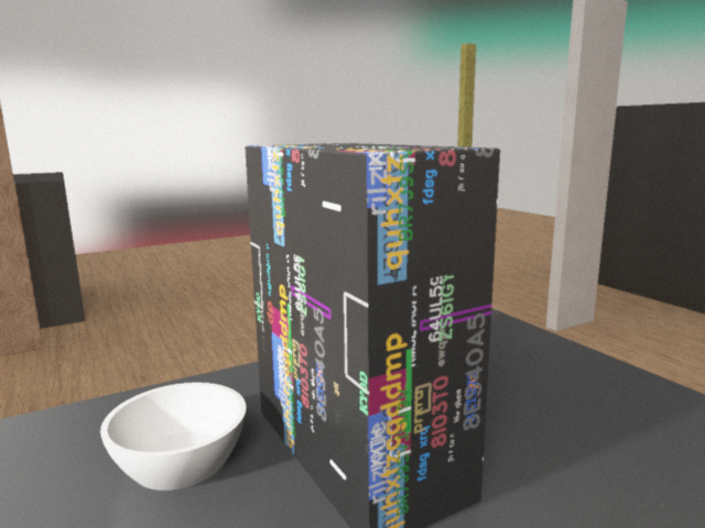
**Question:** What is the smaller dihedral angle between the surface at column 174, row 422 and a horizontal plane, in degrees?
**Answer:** 61

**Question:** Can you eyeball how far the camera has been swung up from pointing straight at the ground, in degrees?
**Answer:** 76

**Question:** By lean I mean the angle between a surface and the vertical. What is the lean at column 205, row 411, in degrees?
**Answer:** 25

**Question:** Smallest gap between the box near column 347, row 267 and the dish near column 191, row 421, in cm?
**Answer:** 2.1

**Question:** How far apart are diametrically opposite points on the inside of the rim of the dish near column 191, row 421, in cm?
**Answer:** 7.6

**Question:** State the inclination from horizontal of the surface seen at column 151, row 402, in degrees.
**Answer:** 76

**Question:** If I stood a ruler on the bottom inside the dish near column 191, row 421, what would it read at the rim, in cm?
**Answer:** 2.8

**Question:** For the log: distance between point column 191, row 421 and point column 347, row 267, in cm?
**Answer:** 19.2

